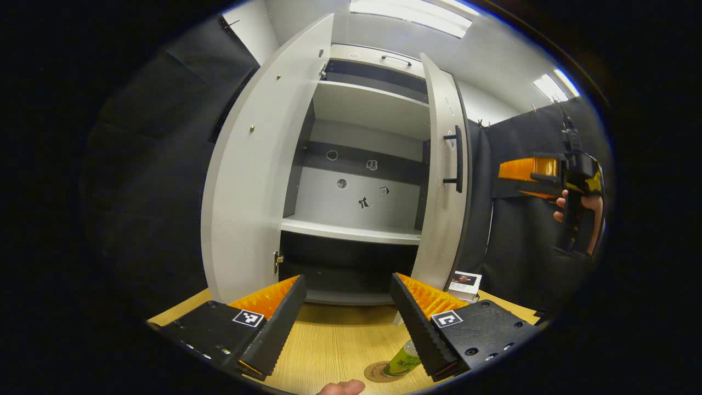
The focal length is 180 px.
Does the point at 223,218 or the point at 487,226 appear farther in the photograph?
the point at 487,226

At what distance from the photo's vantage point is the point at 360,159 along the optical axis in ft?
2.16

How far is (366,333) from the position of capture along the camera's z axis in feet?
1.27

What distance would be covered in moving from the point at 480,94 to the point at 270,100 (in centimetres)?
192.2

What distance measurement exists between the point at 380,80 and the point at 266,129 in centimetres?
54.1

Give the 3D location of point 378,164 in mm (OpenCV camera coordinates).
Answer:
(92, -160, 671)

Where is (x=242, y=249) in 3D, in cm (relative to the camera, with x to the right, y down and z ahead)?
(-12.6, 6.1, 16.3)

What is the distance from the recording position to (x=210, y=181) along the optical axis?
0.334 feet

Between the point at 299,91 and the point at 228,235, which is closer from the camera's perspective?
the point at 228,235

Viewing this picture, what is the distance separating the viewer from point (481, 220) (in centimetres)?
100.9

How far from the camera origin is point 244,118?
120 mm

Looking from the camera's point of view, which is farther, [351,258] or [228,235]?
[351,258]

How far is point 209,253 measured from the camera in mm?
100

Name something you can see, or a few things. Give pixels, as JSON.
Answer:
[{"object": "green-labelled bottle", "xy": [402, 359]}, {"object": "black handle", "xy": [459, 159]}, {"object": "small booklet", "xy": [465, 285]}, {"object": "round coaster", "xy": [377, 372]}, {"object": "cabinet shelves", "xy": [351, 230]}]

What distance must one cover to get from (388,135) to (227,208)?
676 mm

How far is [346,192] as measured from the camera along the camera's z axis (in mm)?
656

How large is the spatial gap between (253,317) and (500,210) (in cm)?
137.7

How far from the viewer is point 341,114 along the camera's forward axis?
1.878ft
